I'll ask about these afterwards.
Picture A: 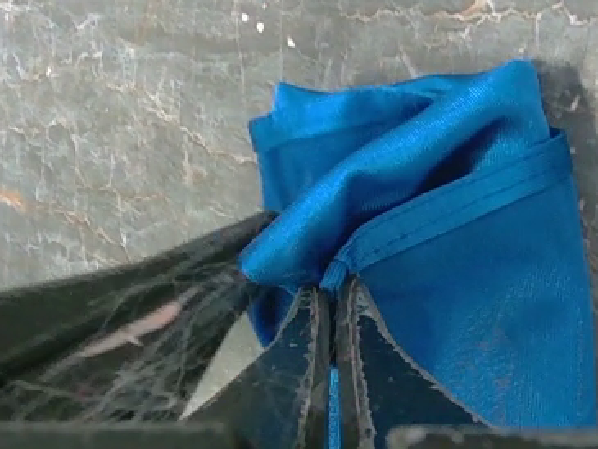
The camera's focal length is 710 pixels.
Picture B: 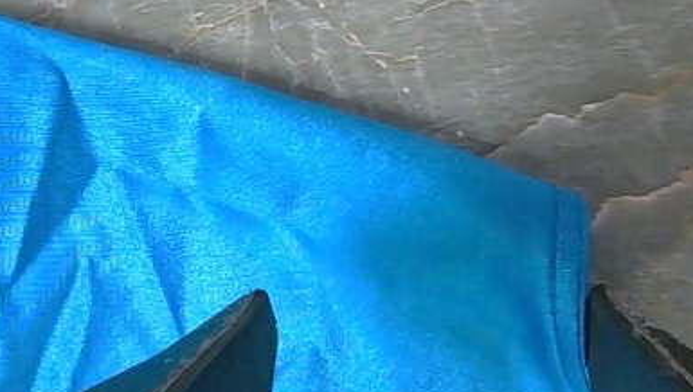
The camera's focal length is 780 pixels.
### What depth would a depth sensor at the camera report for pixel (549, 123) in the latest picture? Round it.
16 centimeters

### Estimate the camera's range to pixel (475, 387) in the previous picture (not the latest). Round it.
16 centimeters

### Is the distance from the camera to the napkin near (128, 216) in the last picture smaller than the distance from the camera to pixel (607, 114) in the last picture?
no

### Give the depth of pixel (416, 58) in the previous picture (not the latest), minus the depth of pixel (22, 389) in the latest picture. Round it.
-3 centimeters

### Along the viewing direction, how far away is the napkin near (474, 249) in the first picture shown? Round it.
15 centimeters

